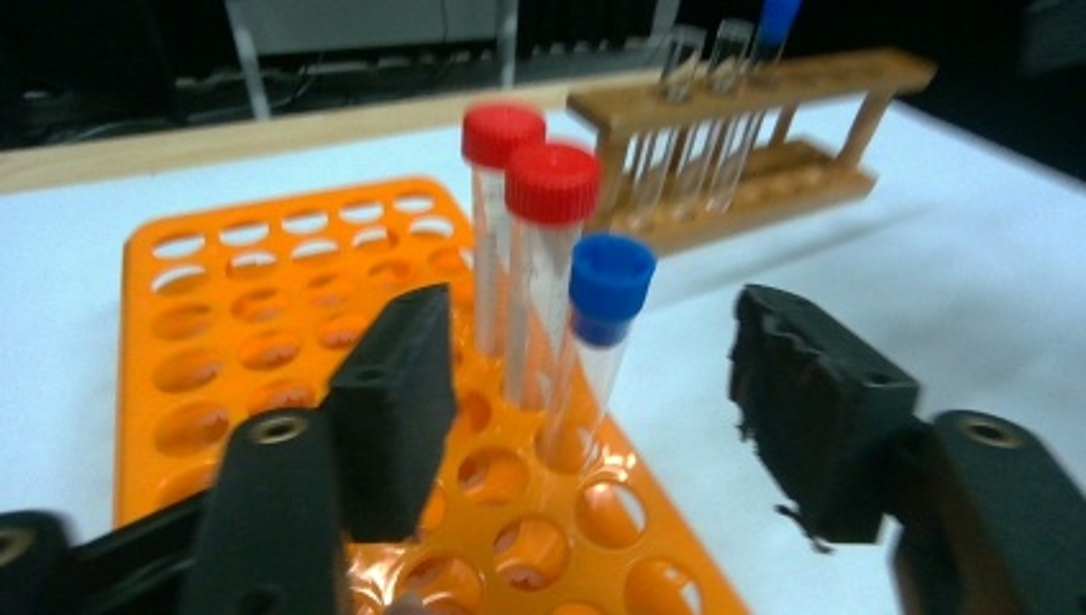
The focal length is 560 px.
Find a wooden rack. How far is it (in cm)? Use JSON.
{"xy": [797, 178], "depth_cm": 36.4}
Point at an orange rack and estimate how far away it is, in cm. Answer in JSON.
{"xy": [262, 280], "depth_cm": 19.4}
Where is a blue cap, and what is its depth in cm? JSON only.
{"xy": [613, 257], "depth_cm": 11.0}
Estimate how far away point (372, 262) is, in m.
0.205
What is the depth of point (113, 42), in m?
1.333
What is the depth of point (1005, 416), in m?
0.244
